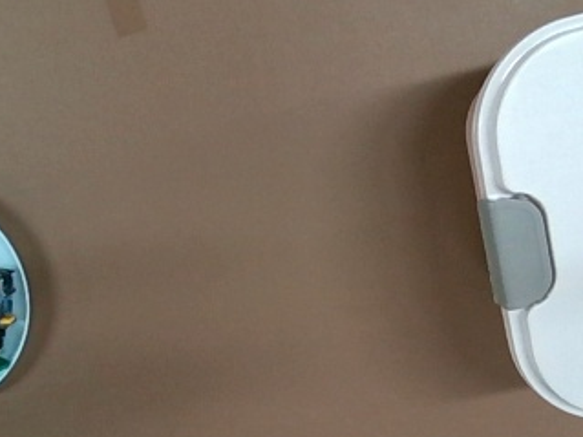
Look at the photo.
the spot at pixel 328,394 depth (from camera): 571mm
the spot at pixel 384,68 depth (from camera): 531mm
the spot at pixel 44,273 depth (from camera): 554mm
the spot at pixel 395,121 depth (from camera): 537mm
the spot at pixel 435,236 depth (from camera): 551mm
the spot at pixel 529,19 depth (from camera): 526mm
